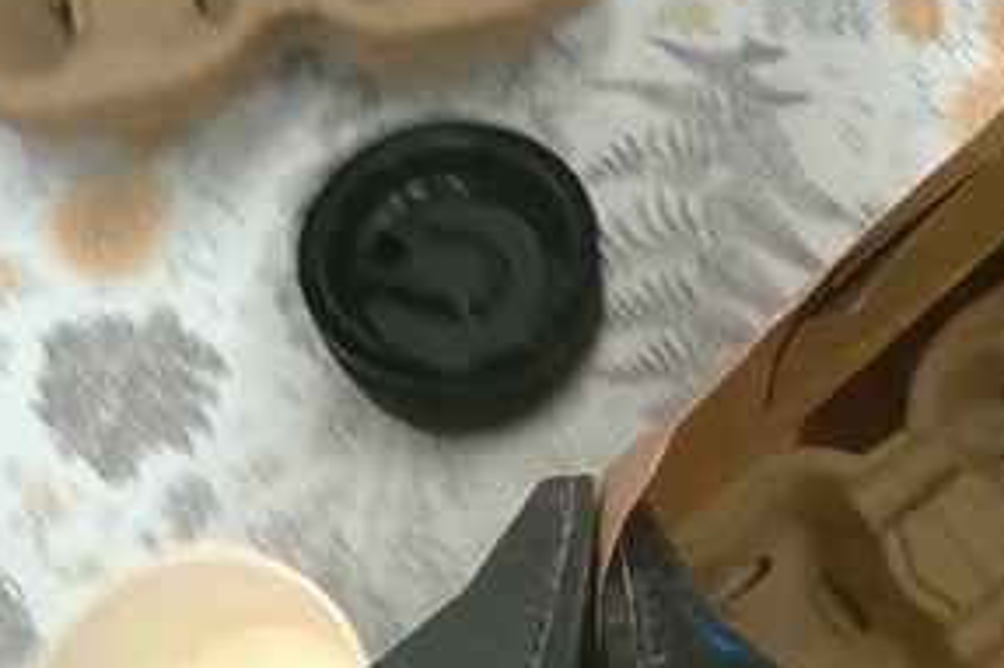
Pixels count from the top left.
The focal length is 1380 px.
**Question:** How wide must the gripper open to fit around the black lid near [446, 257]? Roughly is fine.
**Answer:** roughly 9 centimetres

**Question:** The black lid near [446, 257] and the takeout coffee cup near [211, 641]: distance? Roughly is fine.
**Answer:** They're about 14 centimetres apart.

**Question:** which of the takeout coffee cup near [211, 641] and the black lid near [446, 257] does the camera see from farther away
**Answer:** The black lid is farther.

